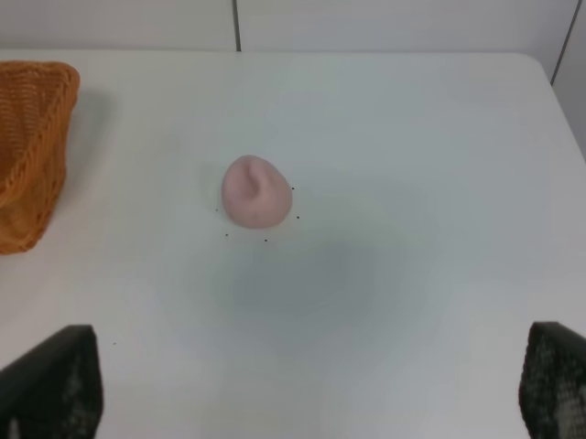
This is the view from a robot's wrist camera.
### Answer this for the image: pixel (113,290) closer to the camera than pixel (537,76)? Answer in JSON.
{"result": true}

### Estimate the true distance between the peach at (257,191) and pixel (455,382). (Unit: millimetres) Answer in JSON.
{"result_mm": 222}

